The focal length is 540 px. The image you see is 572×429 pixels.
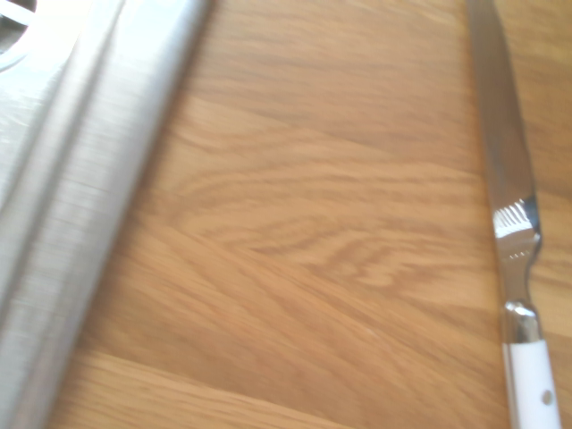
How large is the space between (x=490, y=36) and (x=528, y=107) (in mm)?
31

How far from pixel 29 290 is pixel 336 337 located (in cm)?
11.5

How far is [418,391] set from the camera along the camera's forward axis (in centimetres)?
20.5

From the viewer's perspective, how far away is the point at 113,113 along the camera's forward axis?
205mm

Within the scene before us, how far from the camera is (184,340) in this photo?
0.208m

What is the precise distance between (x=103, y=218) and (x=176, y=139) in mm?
41

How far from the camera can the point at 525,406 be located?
0.193m

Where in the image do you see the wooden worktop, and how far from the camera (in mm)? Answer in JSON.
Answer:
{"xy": [313, 223], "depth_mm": 210}

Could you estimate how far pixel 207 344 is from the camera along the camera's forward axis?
20.8 cm

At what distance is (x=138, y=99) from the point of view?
206 millimetres

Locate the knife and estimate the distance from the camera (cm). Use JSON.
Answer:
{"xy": [509, 161], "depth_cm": 20.8}

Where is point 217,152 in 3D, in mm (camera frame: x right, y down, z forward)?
(-27, -22, 211)

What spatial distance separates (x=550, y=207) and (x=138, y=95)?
16.2 centimetres

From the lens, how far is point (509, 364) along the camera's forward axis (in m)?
0.199

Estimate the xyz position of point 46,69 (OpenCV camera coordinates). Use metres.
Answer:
(-0.092, -0.054, 0.209)

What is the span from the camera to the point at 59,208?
0.666 feet
